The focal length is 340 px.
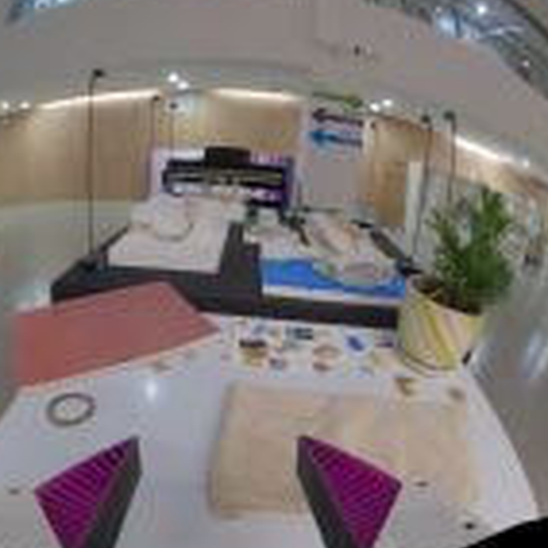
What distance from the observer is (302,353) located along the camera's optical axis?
609mm

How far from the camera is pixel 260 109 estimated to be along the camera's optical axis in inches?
200.20

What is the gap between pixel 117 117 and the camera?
476.5 cm

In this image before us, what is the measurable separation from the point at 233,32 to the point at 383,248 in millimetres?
2879

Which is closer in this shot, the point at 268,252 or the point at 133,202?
the point at 268,252

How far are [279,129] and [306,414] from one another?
5.464 metres

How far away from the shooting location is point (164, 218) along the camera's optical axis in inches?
39.74

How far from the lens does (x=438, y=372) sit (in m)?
0.572

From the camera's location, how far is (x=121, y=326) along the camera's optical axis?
23.03 inches

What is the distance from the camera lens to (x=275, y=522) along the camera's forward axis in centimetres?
28.9

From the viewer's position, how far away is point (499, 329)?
2797 mm

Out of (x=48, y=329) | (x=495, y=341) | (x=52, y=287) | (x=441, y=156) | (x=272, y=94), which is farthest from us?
(x=441, y=156)

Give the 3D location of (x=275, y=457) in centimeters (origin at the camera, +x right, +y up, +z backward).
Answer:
(0.8, -21.2, -35.6)

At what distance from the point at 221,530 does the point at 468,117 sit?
481.1cm

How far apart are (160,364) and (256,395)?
0.570ft

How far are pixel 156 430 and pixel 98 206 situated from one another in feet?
18.345

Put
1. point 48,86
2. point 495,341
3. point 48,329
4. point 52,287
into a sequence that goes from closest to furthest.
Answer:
point 48,329, point 52,287, point 495,341, point 48,86

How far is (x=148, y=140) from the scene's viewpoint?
5.021 m

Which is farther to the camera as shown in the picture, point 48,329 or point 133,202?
point 133,202

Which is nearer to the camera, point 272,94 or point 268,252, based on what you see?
point 268,252

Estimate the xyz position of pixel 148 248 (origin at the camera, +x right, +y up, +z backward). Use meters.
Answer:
(-0.370, 0.082, -0.961)

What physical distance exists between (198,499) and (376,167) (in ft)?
19.908

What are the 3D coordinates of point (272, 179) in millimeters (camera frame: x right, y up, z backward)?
(3, 1095, -3808)
